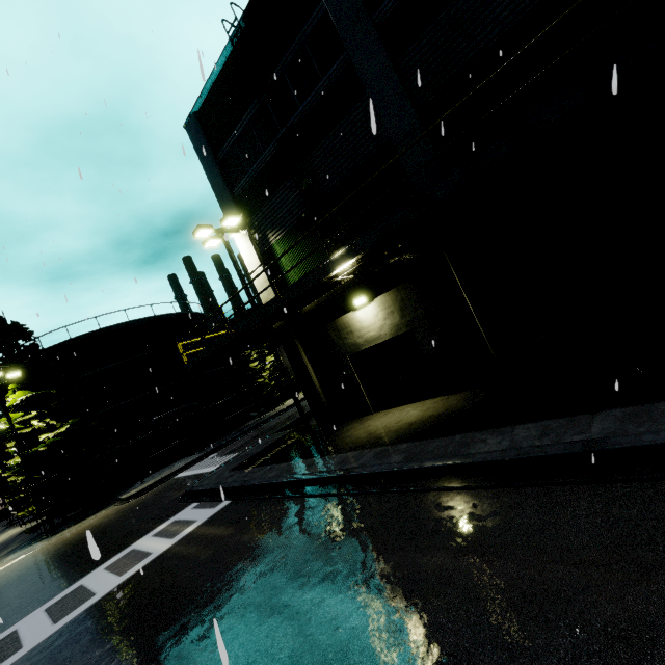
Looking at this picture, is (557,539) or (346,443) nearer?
(557,539)

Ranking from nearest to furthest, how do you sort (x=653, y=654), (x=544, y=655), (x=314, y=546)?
(x=653, y=654) < (x=544, y=655) < (x=314, y=546)

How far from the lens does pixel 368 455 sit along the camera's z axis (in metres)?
8.56

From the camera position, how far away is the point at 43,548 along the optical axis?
17.3 meters

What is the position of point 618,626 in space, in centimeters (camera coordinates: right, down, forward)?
(241, 247, 279)

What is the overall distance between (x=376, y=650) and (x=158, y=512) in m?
13.3

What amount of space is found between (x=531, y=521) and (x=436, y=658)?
6.83 ft

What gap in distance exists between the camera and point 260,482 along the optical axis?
1039 cm

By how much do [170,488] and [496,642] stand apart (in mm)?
18439

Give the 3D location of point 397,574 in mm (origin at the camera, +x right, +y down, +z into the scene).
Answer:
(876, 3258, 4484)

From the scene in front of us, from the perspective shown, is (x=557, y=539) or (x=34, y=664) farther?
(x=34, y=664)

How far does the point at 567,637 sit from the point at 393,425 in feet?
23.8

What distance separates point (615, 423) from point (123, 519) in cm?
1905

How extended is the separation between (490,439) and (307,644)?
178 inches

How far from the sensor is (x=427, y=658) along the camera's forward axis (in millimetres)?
3232

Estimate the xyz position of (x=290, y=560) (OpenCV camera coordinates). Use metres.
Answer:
(-0.75, 4.08, 5.95)

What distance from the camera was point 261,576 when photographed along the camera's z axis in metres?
5.88

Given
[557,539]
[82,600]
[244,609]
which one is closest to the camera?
[557,539]

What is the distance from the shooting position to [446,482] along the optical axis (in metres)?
6.04

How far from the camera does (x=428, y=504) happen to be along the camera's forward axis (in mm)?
5746

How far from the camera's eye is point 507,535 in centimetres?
429

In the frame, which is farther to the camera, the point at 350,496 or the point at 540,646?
the point at 350,496

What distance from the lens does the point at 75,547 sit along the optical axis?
47.0 feet
